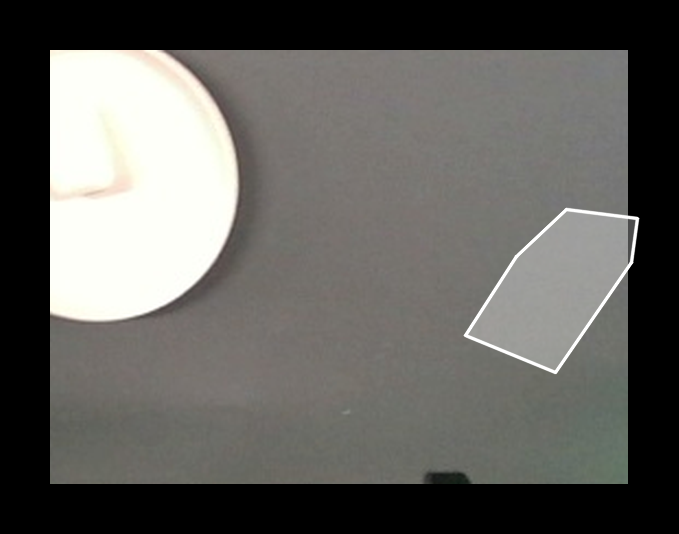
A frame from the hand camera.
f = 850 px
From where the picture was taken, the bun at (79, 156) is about 525 millimeters away.
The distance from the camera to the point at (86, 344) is 600 millimeters.
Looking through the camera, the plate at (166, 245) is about 559 millimeters away.
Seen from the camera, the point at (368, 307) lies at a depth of 602 millimeters.
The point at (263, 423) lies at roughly 627 millimeters from the camera.
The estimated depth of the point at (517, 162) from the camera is 575 millimeters.
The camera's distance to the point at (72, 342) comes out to 599 millimeters.
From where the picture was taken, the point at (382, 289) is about 598 millimeters away.
